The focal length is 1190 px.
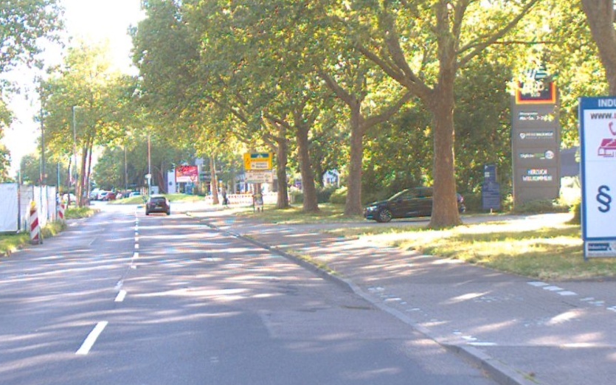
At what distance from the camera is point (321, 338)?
13.5 metres

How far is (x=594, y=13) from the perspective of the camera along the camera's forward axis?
26898 mm

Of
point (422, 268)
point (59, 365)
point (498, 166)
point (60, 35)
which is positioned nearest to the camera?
point (59, 365)

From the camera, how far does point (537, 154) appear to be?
58577 mm

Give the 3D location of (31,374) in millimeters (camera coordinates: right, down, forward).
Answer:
(-2411, 1513, 10329)

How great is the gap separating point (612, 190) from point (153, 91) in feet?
178

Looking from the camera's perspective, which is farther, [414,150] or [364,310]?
[414,150]

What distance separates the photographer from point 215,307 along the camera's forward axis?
17.4 meters

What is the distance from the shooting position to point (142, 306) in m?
17.5

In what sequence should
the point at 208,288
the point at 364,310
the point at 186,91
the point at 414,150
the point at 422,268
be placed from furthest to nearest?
the point at 414,150
the point at 186,91
the point at 422,268
the point at 208,288
the point at 364,310

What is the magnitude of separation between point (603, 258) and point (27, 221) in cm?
2986

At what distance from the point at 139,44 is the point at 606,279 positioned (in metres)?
54.4

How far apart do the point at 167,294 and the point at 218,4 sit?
827 inches

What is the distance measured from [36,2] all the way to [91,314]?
139 feet

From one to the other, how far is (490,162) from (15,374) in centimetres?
5302

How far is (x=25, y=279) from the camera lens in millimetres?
24834

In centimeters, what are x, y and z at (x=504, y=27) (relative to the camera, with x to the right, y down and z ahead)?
(760, -609, 4632)

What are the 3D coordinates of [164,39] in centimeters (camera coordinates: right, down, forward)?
(-861, -877, 7130)

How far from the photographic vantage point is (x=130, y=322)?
15.0 meters

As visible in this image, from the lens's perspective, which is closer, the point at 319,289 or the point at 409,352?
the point at 409,352

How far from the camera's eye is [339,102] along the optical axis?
61.4 meters

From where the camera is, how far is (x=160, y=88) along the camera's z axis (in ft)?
252

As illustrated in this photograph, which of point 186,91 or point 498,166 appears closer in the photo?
point 498,166
